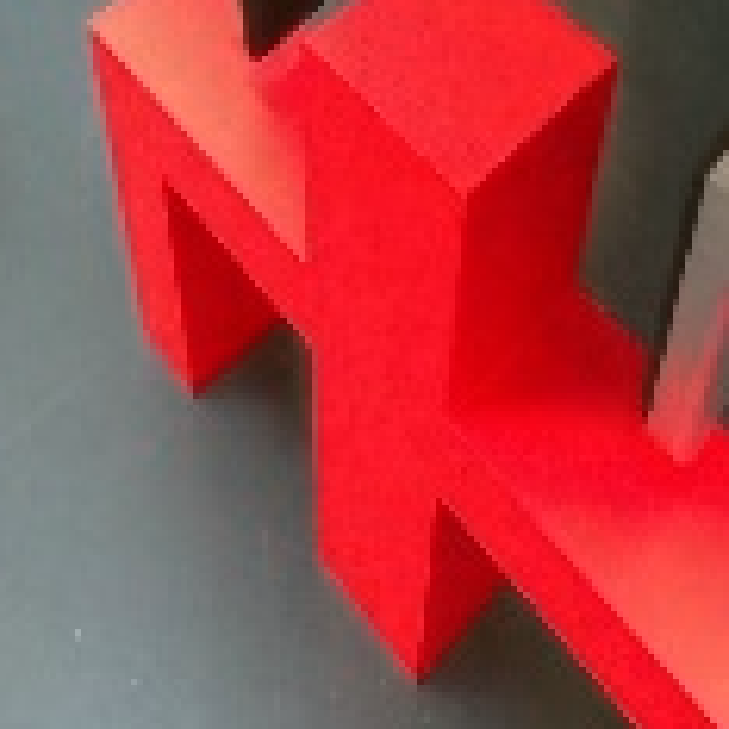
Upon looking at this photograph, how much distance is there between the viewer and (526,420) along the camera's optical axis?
0.457 ft

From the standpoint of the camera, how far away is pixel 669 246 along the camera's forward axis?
0.218m

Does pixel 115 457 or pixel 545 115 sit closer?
pixel 545 115

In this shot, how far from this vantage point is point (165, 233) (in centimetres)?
19.6

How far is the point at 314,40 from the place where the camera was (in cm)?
12.8

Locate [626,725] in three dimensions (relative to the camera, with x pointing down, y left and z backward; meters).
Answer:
(0.053, -0.052, -0.188)

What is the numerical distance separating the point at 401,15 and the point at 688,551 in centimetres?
6.7

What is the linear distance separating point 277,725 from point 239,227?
0.073 m

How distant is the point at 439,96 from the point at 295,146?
0.049 meters

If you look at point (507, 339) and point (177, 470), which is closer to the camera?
point (507, 339)

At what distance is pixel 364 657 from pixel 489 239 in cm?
9.1

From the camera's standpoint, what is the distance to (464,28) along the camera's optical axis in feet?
0.426

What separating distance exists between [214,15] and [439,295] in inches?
3.13

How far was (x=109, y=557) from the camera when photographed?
0.204 metres

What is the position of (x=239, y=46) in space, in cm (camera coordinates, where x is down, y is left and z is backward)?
(-4.3, 2.2, -17.9)

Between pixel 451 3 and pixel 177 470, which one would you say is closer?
pixel 451 3

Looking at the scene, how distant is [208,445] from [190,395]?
1.1 centimetres

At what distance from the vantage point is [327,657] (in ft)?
0.636

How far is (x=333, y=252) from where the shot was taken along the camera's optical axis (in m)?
0.144

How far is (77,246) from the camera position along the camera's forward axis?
246 millimetres

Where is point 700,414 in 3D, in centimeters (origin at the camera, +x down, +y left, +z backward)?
(0.5, -4.6, -13.0)
